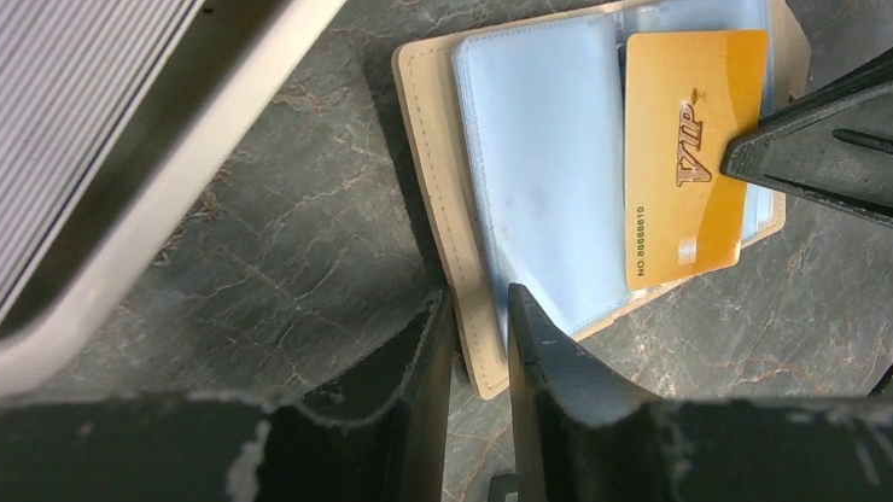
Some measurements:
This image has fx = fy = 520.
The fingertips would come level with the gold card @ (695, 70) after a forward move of 7 centimetres.
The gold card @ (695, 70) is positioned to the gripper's right.
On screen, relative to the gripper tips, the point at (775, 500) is lower.
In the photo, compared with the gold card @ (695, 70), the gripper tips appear lower.
